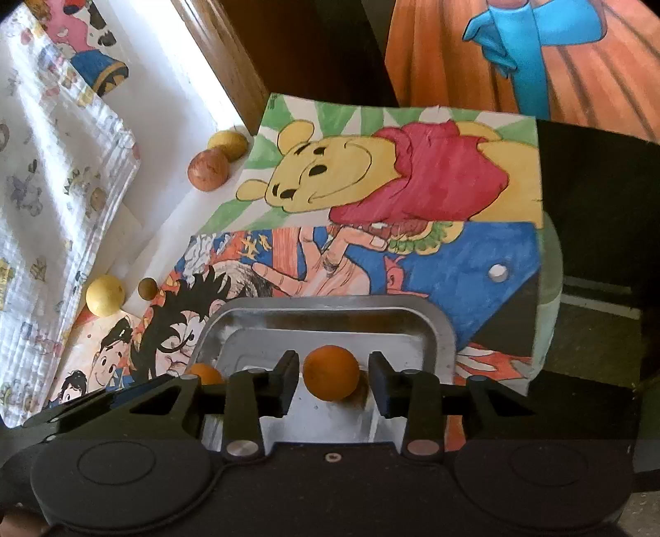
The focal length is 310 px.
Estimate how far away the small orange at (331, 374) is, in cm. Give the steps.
True span ≈ 3.2 cm
Endpoints: (331, 345), (331, 401)
Apparent span = 401 - 345 = 56 px
Distance = focal length × true span / apparent span = 310 × 3.2 / 56 = 17.7 cm
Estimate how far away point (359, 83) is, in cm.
52.8
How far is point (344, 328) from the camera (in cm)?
20.3
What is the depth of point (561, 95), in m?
0.34
